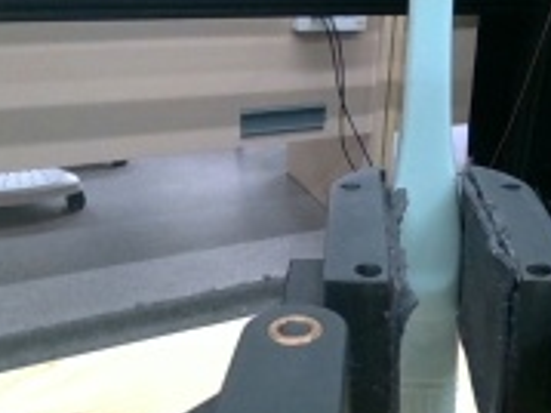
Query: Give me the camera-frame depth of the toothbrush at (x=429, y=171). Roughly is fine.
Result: Approximately 93 mm.
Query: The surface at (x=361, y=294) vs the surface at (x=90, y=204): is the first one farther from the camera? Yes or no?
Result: No.
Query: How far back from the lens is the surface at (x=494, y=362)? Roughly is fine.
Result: Approximately 81 mm.
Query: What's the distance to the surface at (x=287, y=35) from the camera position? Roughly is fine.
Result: Approximately 1516 mm.
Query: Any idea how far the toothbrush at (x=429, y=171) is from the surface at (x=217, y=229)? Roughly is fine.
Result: Approximately 1805 mm.
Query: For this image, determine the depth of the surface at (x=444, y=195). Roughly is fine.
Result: Approximately 94 mm.
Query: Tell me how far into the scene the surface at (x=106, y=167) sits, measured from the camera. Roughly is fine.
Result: Approximately 2274 mm.
